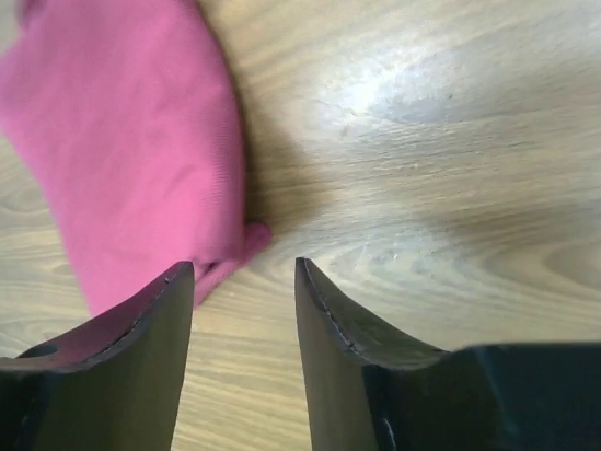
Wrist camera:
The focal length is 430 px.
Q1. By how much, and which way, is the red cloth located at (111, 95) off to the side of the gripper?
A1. Left 3.3 inches.

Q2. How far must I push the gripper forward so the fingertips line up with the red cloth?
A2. 5.5 inches.

